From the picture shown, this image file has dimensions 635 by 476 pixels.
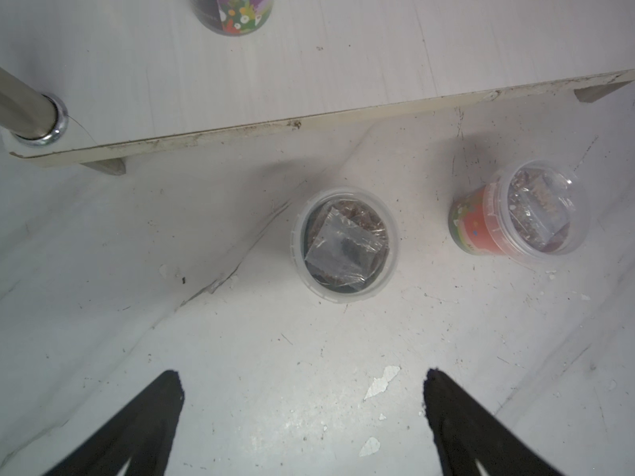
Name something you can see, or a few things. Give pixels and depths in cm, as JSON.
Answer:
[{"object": "dark-label seed tub", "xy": [345, 245], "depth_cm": 17.1}]

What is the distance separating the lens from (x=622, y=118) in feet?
0.948

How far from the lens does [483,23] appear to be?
19.8 cm

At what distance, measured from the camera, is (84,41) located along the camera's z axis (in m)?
0.155

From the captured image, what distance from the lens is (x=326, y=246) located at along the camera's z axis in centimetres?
16.8

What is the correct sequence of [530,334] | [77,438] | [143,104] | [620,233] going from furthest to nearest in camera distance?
1. [620,233]
2. [530,334]
3. [77,438]
4. [143,104]

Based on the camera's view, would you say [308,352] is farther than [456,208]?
No

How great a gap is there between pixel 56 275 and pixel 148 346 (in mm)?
87

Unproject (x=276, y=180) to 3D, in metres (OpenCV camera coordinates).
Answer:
(-0.036, -0.047, 0.229)

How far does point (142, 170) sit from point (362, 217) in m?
0.182

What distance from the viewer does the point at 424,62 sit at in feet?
0.616

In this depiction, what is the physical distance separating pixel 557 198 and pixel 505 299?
0.307ft

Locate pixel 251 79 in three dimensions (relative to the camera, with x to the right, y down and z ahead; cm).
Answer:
(-4.3, -9.5, 16.9)

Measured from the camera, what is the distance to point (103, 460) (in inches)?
2.28

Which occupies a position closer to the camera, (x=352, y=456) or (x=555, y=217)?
(x=555, y=217)

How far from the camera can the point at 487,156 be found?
0.261 metres

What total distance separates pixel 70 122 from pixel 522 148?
1.192 ft

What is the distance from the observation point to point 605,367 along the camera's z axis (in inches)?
9.97
